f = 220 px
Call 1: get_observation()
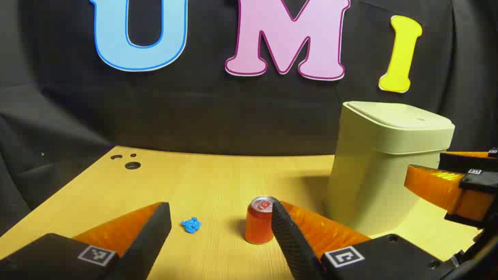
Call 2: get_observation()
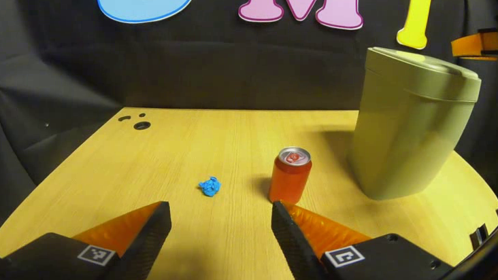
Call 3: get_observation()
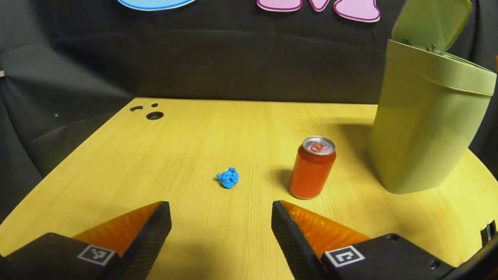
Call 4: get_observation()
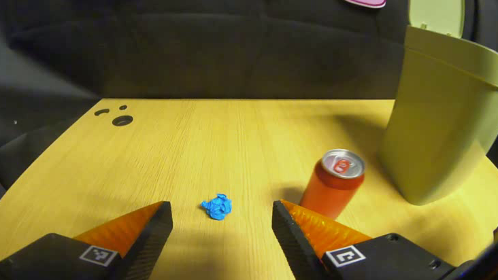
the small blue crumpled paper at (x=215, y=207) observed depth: 28cm.
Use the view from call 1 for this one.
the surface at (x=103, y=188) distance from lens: 49cm.
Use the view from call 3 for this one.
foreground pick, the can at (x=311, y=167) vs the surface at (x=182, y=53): The can at (x=311, y=167).
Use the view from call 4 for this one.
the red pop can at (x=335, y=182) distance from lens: 23cm.
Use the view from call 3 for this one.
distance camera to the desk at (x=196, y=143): 49cm.
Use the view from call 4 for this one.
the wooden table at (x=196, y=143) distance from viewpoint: 42cm.
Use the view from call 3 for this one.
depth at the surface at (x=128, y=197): 33cm.
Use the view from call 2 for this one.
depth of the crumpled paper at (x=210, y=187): 40cm.
